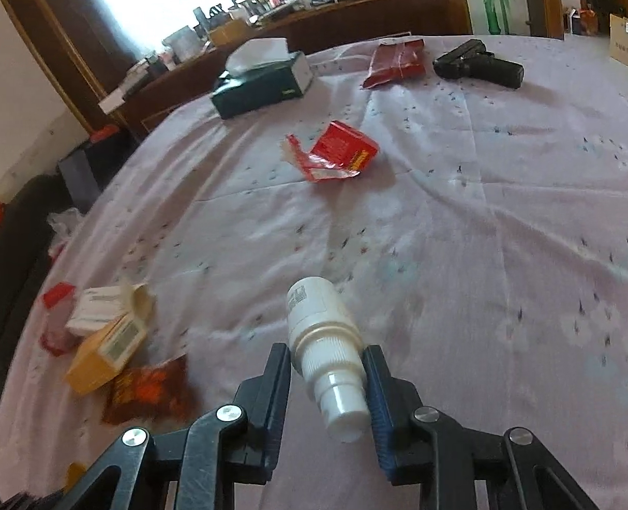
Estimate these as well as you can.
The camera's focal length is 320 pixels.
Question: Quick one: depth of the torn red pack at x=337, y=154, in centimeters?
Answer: 27.6 centimeters

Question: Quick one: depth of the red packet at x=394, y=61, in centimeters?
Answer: 37.3 centimeters

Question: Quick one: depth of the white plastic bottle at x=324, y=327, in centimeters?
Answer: 10.9 centimeters

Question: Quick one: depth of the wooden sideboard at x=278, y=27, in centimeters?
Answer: 63.6 centimeters

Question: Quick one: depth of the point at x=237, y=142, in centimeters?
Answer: 39.6 centimeters

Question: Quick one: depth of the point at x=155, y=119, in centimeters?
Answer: 98.5 centimeters

